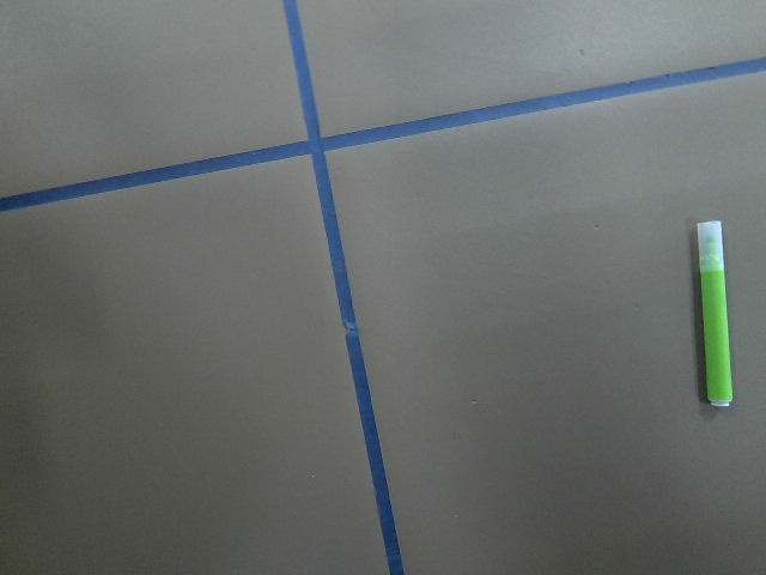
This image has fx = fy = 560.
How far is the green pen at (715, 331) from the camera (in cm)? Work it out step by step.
True span ~ 13.4 cm
Edge pixels: (709, 221), (720, 406)
Span in the image = sqrt((720 - 709)**2 + (406 - 221)**2) = 185 px
Depth = focal length * true span / span in the image = 560 * 13.4 / 185 = 40.6 cm
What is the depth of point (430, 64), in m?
0.412
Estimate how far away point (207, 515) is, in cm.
39.7
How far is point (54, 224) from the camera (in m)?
0.402
